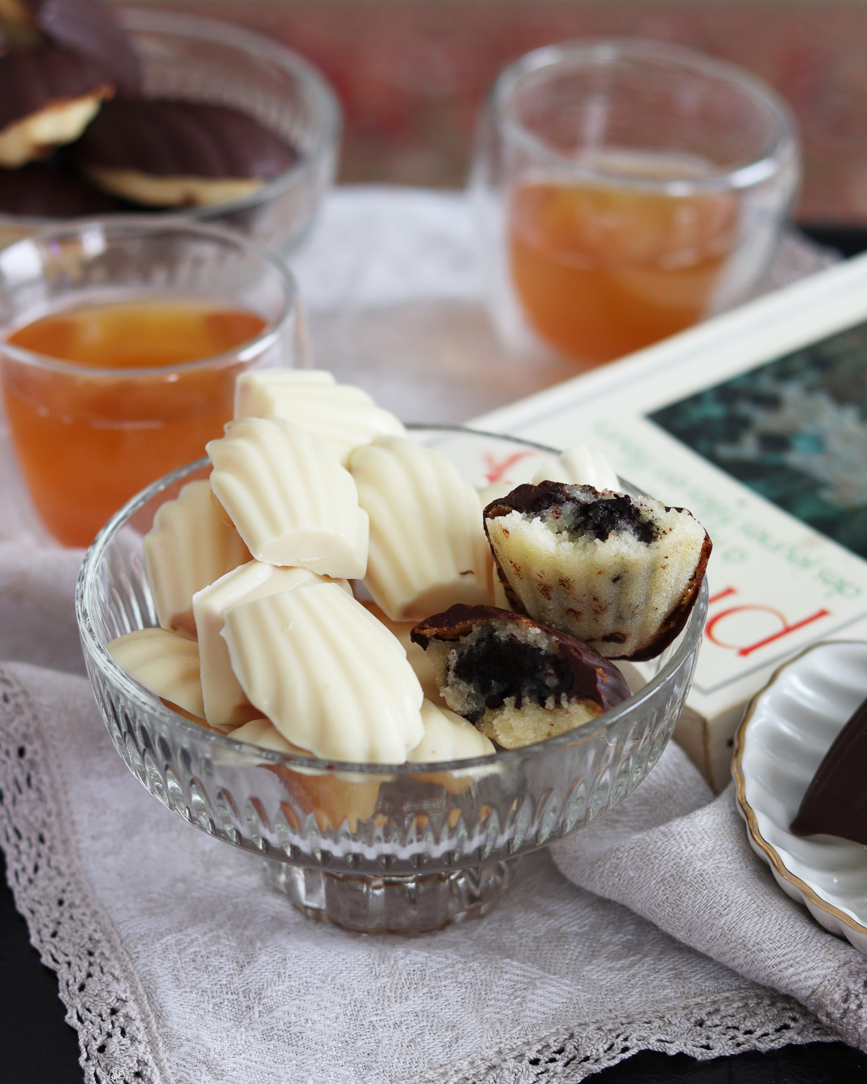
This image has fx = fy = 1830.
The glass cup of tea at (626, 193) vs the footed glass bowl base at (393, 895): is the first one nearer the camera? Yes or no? No
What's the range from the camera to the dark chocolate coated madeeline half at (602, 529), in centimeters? Around 33.2 cm
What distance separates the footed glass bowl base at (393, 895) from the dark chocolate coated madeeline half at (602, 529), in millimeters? Around 87 mm
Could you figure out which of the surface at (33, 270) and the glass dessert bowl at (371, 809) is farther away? The surface at (33, 270)
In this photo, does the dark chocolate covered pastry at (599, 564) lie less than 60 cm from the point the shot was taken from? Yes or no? Yes
